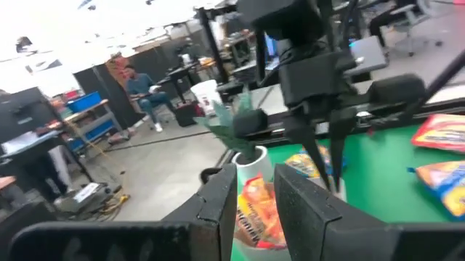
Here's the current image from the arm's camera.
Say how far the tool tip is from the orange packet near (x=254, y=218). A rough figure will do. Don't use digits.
Thirty-three centimetres
